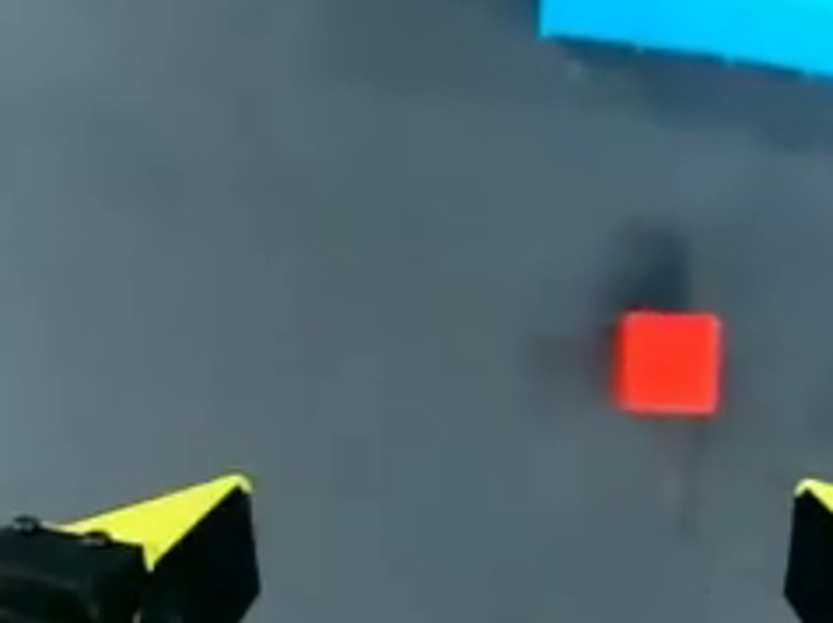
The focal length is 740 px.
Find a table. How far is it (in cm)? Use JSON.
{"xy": [250, 169], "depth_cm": 26.5}
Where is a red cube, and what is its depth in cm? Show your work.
Pixel: (666, 362)
Opposite edges: (666, 313), (666, 418)
Size in pixels = 418 − 313 = 105 px
True size ≈ 3.4 cm
Distance from the camera = focal length × true size ÷ size in pixels = 740 × 3.4 ÷ 105 = 24.0 cm
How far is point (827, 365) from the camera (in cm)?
25.7
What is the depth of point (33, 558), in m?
0.065
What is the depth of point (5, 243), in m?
0.254
